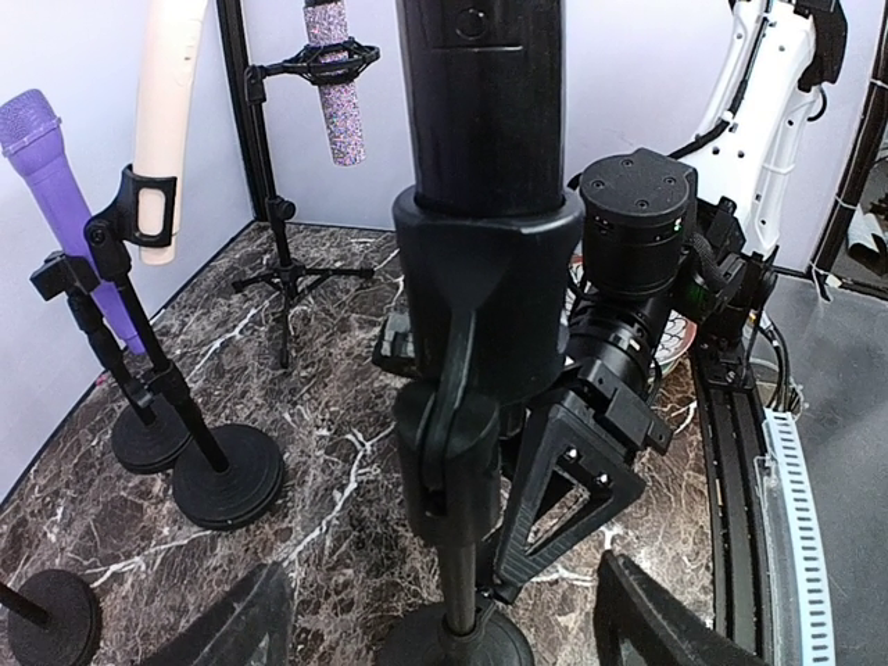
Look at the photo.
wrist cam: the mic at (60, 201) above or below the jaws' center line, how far 6.9 cm up
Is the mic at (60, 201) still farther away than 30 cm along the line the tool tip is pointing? No
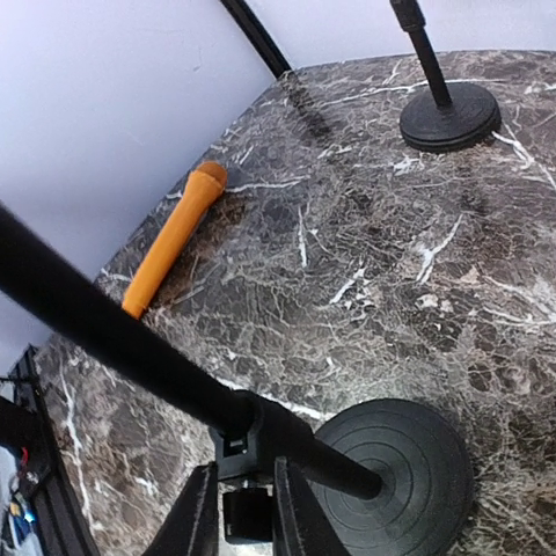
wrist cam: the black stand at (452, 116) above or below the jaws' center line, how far 8.9 cm up
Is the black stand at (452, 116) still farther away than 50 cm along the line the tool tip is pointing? No
